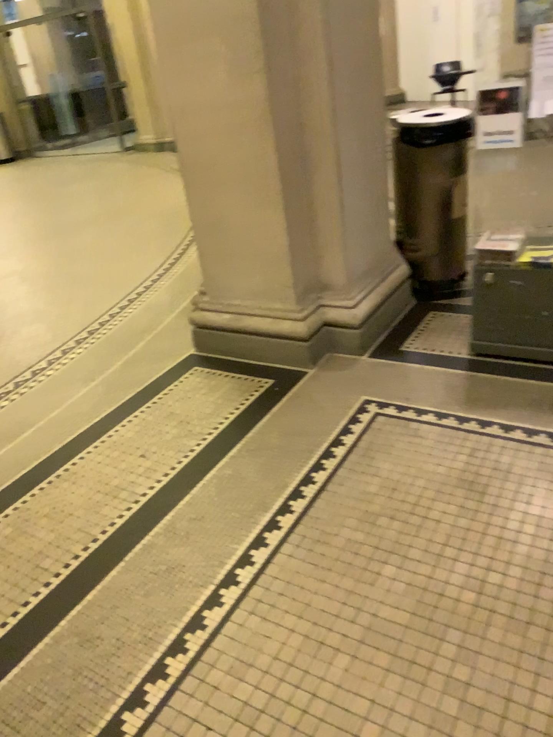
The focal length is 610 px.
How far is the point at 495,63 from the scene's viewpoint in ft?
7.18

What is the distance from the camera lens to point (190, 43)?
249 cm

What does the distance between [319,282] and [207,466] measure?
44.5 inches

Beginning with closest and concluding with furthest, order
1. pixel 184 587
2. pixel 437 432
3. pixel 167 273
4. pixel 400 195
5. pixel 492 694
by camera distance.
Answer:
pixel 492 694
pixel 184 587
pixel 437 432
pixel 400 195
pixel 167 273

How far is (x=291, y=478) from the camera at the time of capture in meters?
2.14

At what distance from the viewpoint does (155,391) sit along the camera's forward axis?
2.84 metres

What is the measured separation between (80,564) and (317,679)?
85cm

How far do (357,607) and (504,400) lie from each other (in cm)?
115

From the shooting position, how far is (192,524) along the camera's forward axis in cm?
199

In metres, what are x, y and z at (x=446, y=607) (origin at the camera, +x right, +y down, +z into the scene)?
(0.44, 0.64, 1.57)

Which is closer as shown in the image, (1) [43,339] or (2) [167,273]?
(1) [43,339]

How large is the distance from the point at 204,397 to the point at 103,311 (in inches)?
60.7

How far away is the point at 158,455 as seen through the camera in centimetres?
237

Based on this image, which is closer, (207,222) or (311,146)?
(311,146)

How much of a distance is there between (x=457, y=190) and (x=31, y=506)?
2455 mm

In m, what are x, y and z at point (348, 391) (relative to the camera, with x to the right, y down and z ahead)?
(0.31, 0.13, 2.60)

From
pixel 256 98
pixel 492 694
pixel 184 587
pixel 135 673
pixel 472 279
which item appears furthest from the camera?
pixel 472 279

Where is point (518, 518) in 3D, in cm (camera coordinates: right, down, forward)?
(73, 47, 182)

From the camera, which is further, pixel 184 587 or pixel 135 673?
pixel 184 587

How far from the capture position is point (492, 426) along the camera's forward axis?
2244 mm

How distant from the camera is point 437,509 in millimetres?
1896

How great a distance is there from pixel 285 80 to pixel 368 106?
49 cm

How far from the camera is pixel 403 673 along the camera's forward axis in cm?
142
